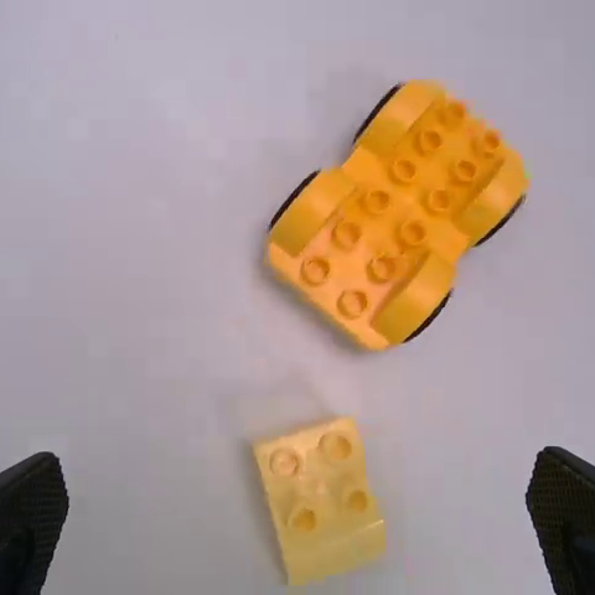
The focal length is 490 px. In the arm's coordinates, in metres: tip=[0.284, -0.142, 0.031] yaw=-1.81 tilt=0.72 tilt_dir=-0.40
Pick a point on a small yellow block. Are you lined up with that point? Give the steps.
Small yellow block: pixel (320, 498)
Where the gripper would land if lowered vertically: (274, 460)
Error right in the picture ≈ 0.014 m
Error up in the picture ≈ -0.011 m
Picture right, in the arm's axes = (cos(yaw), sin(yaw)) = (cos(-1.81), sin(-1.81)) = (-0.237, -0.972)
Picture up, in the arm's axes = (-sin(yaw), cos(yaw)) = (0.972, -0.237)
Move = error right · picture right + error up · picture up = 0.014 · (-0.237, -0.972) + (-0.011) · (0.972, -0.237) = (-0.014, -0.011) m
Goal = tip + move = (0.284, -0.142) + (-0.014, -0.011) = (0.270, -0.153) m
Length of the move = √((-0.014)² + (-0.011)²) = 0.018 m
Lined up (within 0.02 m)? 0.018 < 0.02, so yes
